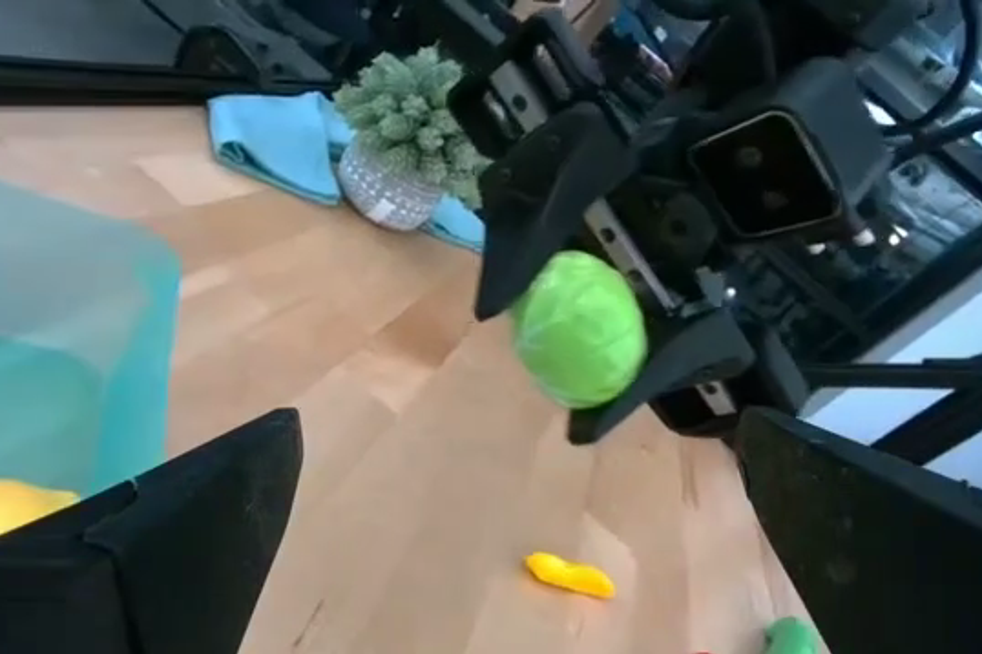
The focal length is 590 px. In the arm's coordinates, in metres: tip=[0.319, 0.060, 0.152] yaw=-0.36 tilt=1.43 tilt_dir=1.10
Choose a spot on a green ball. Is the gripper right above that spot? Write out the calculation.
Green ball: at (581, 340)
Going straight down, the gripper lands: below the image
Offset right in the image ≈ 0.035 m
Offset up in the image ≈ 0.068 m
Image right, in the arm's axes = (cos(yaw), sin(yaw)) = (cos(-0.36), sin(-0.36)) = (0.936, -0.352)
Image up, in the arm's axes = (-sin(yaw), cos(yaw)) = (0.352, 0.936)
Move = offset right · image right + offset up · image up = 0.035 · (0.936, -0.352) + 0.068 · (0.352, 0.936) = (0.057, 0.051) m
Goal = tip + move = (0.319, 0.060) + (0.057, 0.051) = (0.376, 0.111) m
Distance to move = √(0.057² + 0.051²) = 0.076 m
Lined up (within 0.02 m)? 0.076 ≥ 0.02, so no
